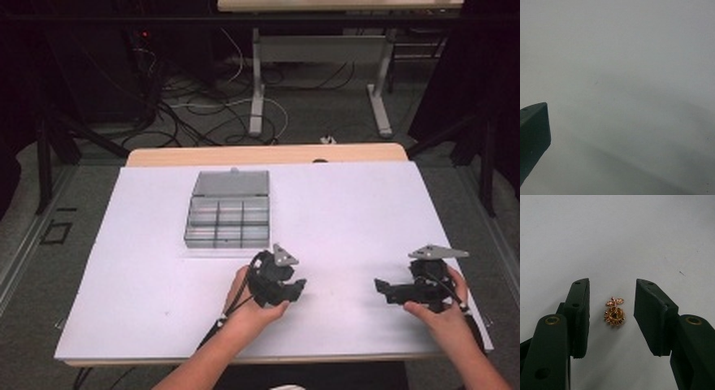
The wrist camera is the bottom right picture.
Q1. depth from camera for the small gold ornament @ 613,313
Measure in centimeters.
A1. Approx. 12.4cm

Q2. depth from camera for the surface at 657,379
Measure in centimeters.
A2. Approx. 11.3cm

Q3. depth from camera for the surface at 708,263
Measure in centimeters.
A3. Approx. 16.2cm

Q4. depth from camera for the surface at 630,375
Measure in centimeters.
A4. Approx. 11.1cm

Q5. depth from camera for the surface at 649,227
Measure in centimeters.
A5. Approx. 16.9cm

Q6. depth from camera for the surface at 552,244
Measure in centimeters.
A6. Approx. 14.3cm

